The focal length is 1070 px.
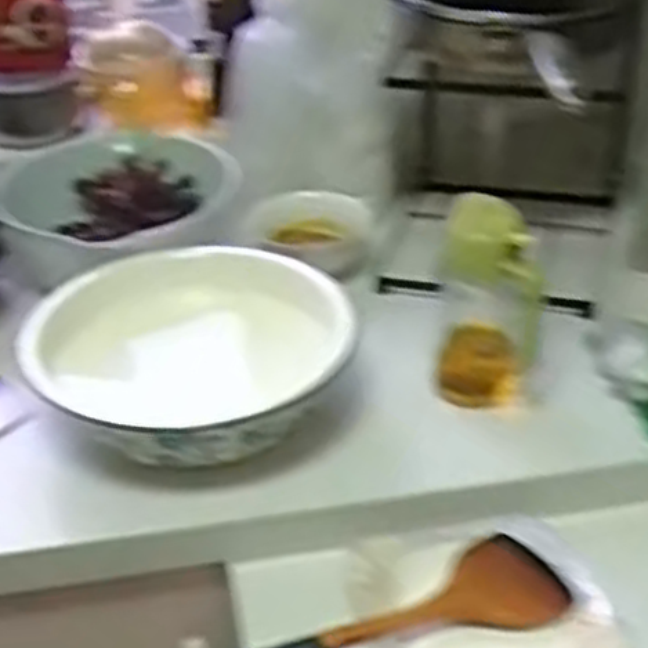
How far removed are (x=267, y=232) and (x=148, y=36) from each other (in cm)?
28.5

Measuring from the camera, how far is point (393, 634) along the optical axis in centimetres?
79.4

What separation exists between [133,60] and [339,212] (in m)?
0.333

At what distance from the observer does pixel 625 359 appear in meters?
0.991

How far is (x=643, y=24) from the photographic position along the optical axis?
1.208m

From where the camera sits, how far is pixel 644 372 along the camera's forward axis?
96.9 cm

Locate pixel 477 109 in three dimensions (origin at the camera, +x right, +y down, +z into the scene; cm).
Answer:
(19.1, -26.6, 139.3)

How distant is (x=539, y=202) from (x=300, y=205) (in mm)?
308

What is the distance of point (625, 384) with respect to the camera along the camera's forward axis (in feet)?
3.223

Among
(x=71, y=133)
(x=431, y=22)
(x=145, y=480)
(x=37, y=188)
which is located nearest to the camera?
(x=145, y=480)

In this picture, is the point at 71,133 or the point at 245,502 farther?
the point at 71,133

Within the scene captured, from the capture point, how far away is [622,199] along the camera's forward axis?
1293 mm

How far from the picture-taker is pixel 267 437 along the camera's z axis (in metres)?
0.896

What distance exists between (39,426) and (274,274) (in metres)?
0.298

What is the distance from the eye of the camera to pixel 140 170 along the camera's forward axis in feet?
3.886

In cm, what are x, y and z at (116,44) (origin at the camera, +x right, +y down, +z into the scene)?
(-24.9, -33.1, 130.8)

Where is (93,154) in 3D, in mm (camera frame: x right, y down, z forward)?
(-273, -199, 1275)

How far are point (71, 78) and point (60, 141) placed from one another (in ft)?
0.313

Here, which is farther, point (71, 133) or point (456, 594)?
point (71, 133)

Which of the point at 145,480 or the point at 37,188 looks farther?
the point at 37,188

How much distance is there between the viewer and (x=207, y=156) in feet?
3.913

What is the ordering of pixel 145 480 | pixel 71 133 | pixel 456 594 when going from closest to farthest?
pixel 456 594
pixel 145 480
pixel 71 133

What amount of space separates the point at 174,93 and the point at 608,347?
648 mm
